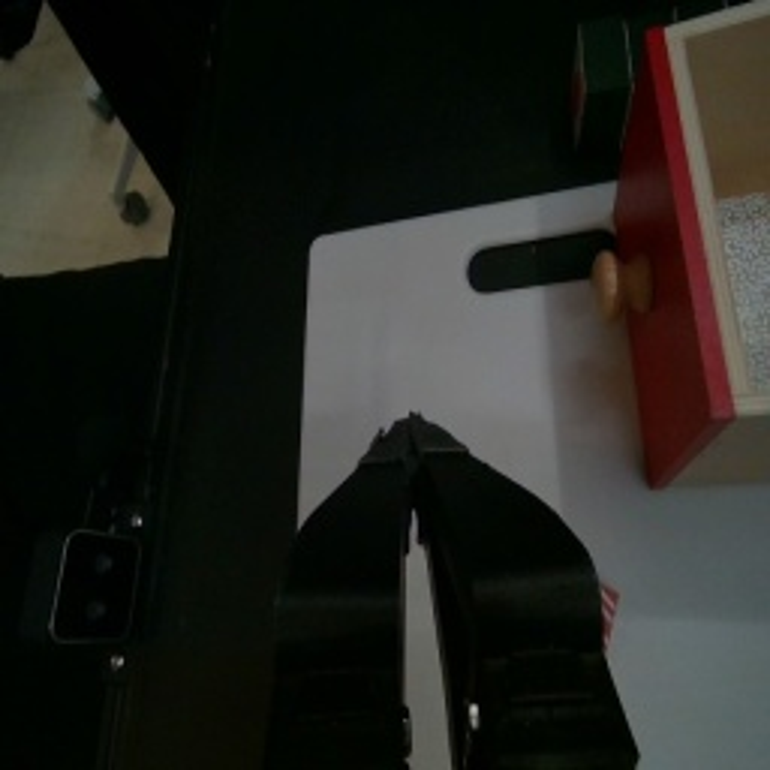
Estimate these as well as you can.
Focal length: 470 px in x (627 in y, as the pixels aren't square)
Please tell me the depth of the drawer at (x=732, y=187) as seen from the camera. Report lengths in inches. 9.4
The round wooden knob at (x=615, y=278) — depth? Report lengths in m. 0.194
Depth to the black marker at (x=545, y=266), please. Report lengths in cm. 26.6
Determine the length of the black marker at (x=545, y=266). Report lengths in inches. 2.9
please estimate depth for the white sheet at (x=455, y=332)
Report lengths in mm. 268
